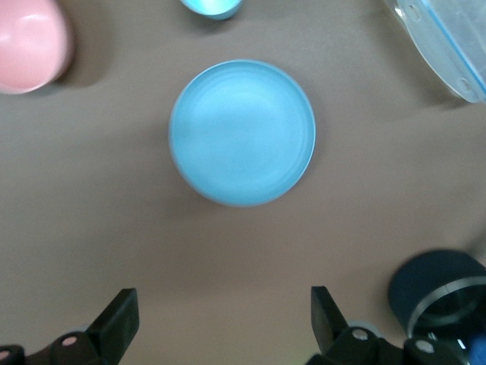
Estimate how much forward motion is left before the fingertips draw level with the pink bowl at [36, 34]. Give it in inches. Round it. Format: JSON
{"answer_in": 10}
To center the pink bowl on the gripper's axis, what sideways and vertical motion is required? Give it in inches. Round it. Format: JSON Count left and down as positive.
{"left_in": 10, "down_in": -9}
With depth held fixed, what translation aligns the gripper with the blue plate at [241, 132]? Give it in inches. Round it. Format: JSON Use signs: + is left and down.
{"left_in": 0, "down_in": -4}
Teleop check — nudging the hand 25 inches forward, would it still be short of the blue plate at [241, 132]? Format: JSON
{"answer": false}
